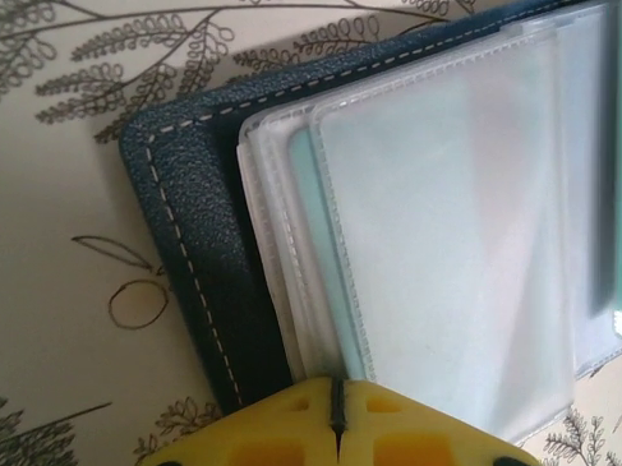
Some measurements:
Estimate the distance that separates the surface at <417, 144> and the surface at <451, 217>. approximately 1.6cm
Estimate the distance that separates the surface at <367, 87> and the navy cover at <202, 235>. approximately 3.3cm
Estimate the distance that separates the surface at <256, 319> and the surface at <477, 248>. approximately 4.3cm
